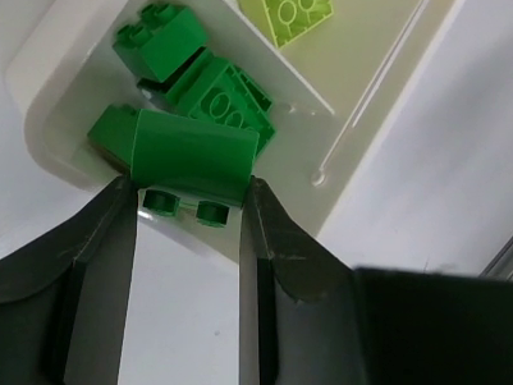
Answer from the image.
Question: Turning the picture 90 degrees anticlockwise into portrait, which half would hold the dark green lego at 156,45, the bottom or top?
Answer: bottom

Question: If a pan meant to centre the white divided tray at 339,83 went the right way but far too far, which edge of the view would the white divided tray at 339,83 drift toward, right or left?
Answer: left

